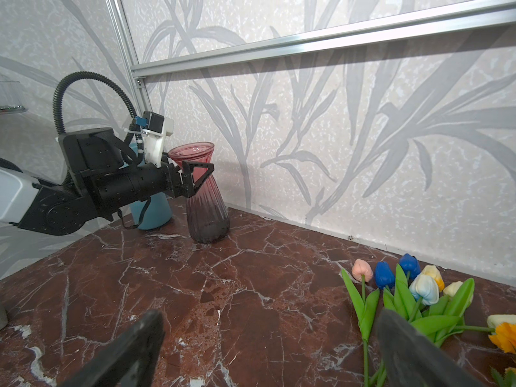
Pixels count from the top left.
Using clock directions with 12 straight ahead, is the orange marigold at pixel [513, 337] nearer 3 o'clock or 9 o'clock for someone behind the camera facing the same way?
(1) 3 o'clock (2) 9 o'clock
1
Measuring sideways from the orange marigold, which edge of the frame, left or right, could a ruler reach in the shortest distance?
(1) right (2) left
1
